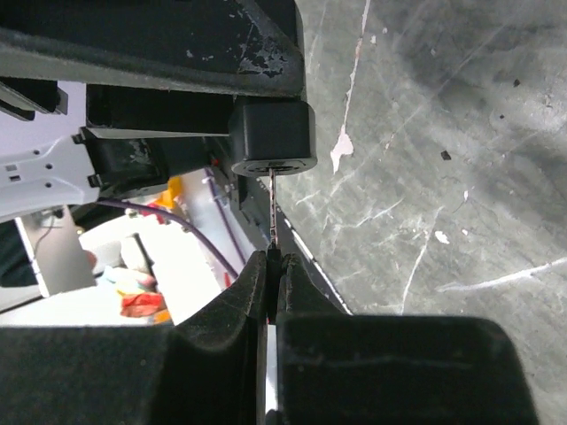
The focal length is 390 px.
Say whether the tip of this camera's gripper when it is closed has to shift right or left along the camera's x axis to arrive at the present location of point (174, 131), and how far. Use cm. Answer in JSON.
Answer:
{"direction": "left", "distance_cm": 4.3}

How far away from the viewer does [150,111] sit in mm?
156

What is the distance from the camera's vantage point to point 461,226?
165 millimetres

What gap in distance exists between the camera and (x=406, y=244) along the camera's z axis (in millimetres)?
205

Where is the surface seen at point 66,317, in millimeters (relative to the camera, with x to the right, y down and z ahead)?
(-1761, 851, 3156)

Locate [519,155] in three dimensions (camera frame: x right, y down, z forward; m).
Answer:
(0.082, -0.020, 0.129)

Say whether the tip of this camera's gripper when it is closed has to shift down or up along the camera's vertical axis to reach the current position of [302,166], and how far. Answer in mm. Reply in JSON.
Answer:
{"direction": "up", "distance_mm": 33}

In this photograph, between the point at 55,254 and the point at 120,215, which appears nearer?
the point at 55,254

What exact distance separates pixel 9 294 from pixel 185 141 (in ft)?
11.262

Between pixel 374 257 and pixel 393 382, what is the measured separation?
217mm

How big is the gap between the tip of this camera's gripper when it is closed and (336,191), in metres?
0.116

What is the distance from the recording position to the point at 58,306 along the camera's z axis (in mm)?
3214

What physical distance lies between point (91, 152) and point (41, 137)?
0.358 metres

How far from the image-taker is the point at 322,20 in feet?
0.670

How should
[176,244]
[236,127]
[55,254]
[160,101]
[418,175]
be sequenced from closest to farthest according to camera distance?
[236,127] → [160,101] → [418,175] → [55,254] → [176,244]

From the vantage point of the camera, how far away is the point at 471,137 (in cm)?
14.4

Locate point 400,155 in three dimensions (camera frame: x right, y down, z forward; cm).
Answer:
(5.7, -2.8, 18.5)

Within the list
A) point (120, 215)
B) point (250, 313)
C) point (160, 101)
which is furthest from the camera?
point (120, 215)

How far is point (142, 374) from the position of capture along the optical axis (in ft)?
0.102

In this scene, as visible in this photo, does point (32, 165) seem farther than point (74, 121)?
No

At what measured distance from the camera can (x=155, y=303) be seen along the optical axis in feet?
9.554

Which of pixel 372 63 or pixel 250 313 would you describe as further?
pixel 372 63

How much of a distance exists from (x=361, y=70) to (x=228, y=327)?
156mm

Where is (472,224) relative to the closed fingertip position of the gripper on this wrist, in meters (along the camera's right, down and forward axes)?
(0.081, -0.013, 0.010)

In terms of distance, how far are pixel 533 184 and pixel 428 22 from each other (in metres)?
0.072

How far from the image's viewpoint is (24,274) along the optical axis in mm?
1324

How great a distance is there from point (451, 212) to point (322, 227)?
0.439 ft
